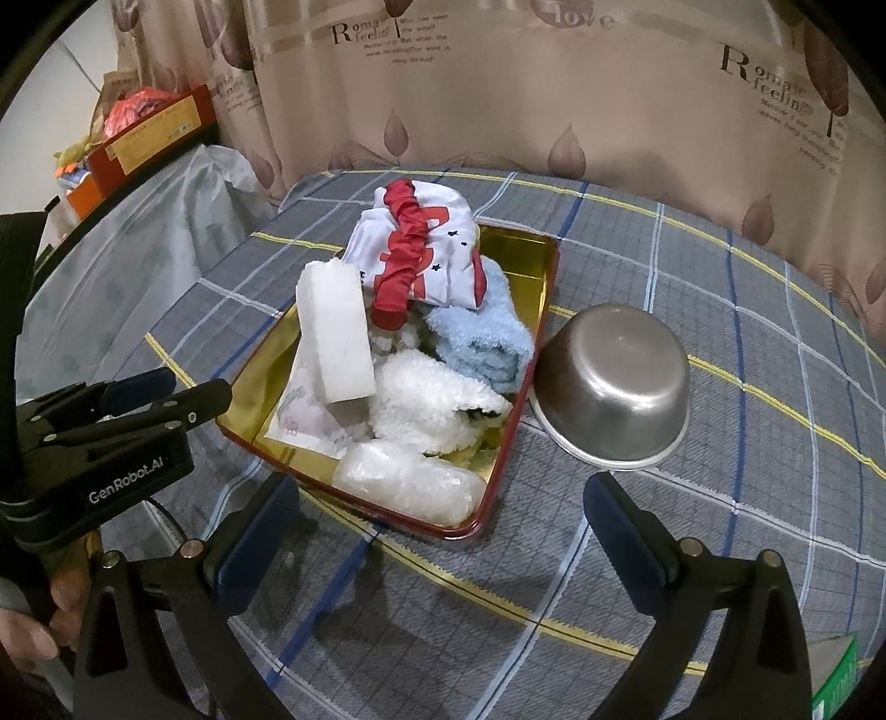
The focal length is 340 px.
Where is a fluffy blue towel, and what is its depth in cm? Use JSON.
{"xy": [484, 343], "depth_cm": 16.7}
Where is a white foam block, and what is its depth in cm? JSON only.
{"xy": [330, 288], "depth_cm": 15.5}
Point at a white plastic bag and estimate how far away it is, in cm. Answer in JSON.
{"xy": [386, 473], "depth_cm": 16.4}
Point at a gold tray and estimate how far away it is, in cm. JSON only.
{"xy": [527, 258], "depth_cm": 27.8}
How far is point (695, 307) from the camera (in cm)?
25.8
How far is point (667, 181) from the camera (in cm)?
31.5
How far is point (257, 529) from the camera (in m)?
0.074
